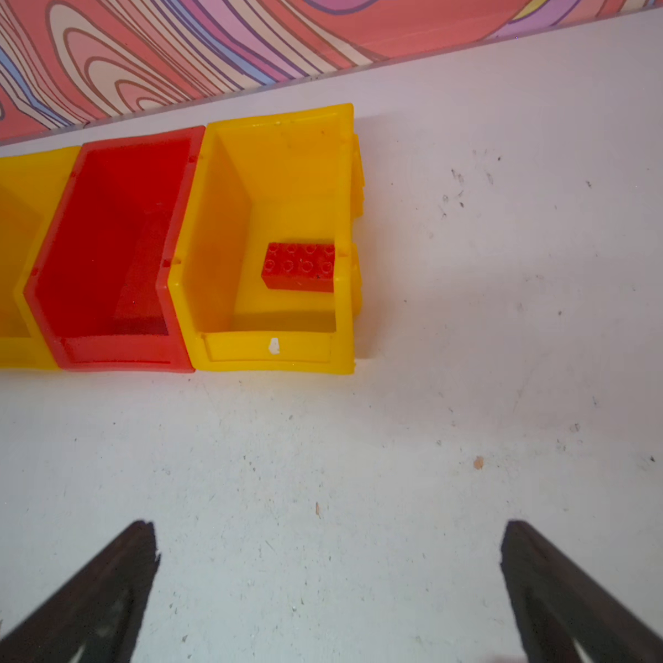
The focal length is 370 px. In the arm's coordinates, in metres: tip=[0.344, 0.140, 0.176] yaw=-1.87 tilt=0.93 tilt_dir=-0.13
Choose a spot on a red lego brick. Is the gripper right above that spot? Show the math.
Red lego brick: pixel (298, 266)
Spot straight below the gripper: (378, 526)
Error right in the picture ≈ -0.049 m
Error up in the picture ≈ 0.176 m
Picture right, in the arm's axes = (cos(yaw), sin(yaw)) = (cos(-1.87), sin(-1.87)) = (-0.295, -0.956)
Picture up, in the arm's axes = (-sin(yaw), cos(yaw)) = (0.956, -0.295)
Move = error right · picture right + error up · picture up = -0.049 · (-0.295, -0.956) + 0.176 · (0.956, -0.295) = (0.183, -0.005) m
New position = tip + move = (0.344, 0.140) + (0.183, -0.005) = (0.527, 0.135) m
Distance to move = √(0.183² + (-0.005)²) = 0.183 m
Lined up (within 0.02 m)? 0.183 ≥ 0.02, so no
